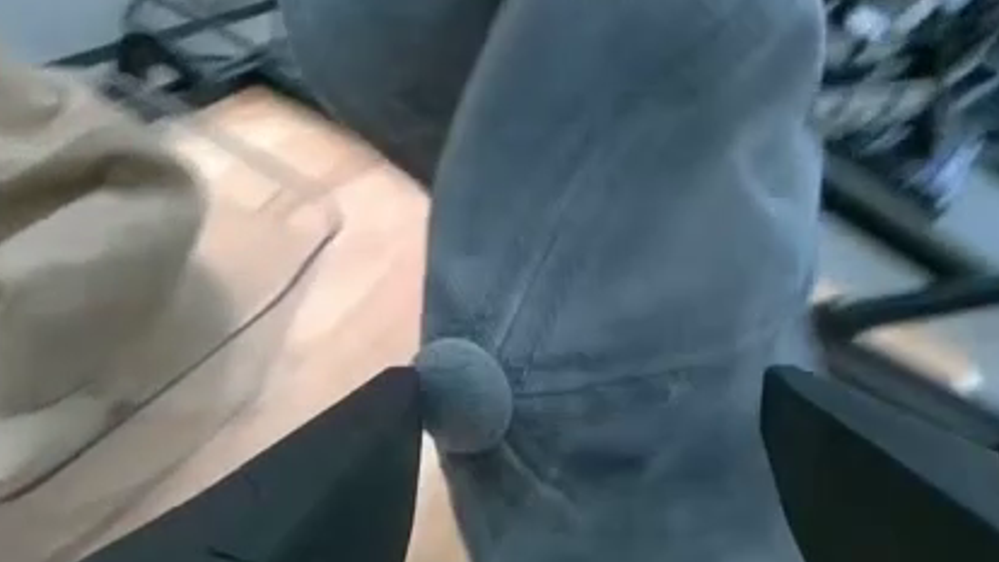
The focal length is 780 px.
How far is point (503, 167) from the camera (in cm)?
11.2
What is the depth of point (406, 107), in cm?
12.4
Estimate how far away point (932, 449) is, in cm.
7.6
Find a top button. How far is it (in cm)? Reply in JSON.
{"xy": [454, 391], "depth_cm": 10.9}
